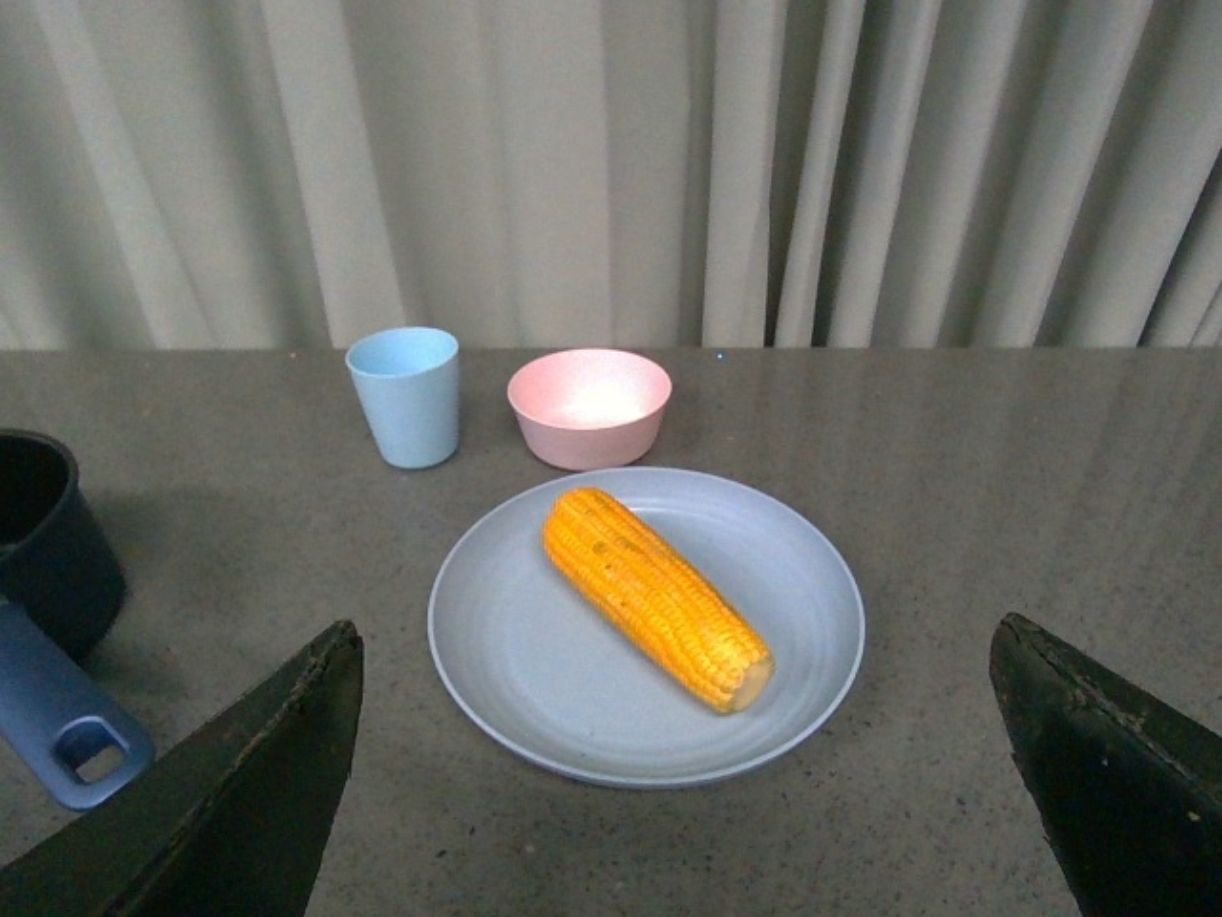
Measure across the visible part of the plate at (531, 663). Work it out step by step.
Physical size ≈ 21.5 cm
Edges: (428, 628), (863, 628)
Apparent size = 863 − 428 = 435 px
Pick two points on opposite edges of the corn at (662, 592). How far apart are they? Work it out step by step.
Physical size ≈ 4.7 cm
Edges: (624, 634), (689, 564)
Apparent size = √((689 − 624)² + (634 − 564)²) = 96 px
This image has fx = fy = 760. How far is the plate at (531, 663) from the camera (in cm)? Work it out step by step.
Distance from the camera = focal length × physical size ÷ apparent size = 760 × 21.5 ÷ 435 = 37.6 cm
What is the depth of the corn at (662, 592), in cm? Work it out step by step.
Distance from the camera = focal length × physical size ÷ apparent size = 760 × 4.7 ÷ 96 = 37.2 cm
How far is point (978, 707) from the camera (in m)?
0.369
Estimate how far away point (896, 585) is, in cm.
44.2
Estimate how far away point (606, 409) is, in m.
0.601
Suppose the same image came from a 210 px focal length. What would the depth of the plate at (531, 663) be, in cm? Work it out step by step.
Distance from the camera = focal length × physical size ÷ apparent size = 210 × 21.5 ÷ 435 = 10.4 cm
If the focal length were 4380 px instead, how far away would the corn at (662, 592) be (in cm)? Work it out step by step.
Distance from the camera = focal length × physical size ÷ apparent size = 4380 × 4.7 ÷ 96 = 214.4 cm
